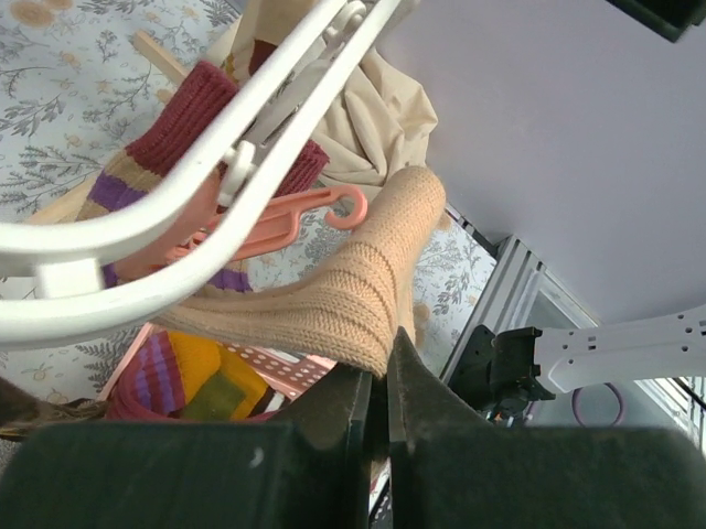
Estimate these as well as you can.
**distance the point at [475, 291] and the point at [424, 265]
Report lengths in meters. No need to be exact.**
Approx. 0.10 m.

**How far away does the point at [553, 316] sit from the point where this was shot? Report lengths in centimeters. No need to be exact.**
Approx. 80 cm.

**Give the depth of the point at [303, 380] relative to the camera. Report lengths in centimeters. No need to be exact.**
Approx. 52 cm.

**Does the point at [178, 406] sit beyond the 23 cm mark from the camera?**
Yes.

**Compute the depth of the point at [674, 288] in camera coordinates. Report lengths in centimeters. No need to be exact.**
Approx. 75 cm.

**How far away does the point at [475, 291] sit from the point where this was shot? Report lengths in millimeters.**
Approx. 743 mm.

